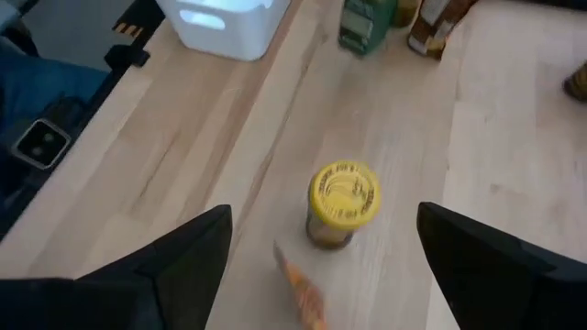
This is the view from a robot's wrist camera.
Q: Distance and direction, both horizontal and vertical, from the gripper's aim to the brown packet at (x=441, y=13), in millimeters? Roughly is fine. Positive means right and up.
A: [+158, +102]
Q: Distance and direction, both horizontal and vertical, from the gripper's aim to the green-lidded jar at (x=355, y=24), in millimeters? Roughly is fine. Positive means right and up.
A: [+50, +85]
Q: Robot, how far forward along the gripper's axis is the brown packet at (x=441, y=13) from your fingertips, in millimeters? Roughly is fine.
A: 284
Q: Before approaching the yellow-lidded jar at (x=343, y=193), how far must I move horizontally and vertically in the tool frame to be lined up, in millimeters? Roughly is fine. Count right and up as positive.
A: [+22, -33]
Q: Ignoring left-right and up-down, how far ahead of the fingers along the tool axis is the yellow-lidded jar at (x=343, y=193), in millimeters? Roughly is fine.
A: 87
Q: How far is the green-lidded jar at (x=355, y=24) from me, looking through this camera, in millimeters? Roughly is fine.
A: 297
